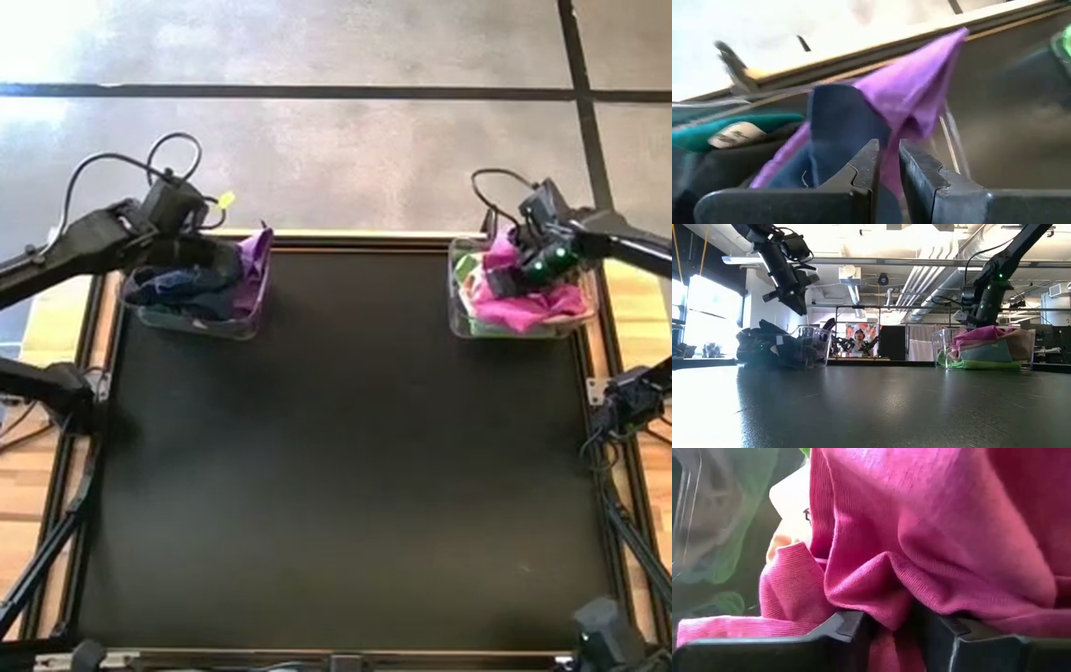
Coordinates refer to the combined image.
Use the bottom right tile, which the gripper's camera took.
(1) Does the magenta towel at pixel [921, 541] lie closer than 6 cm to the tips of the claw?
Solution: Yes
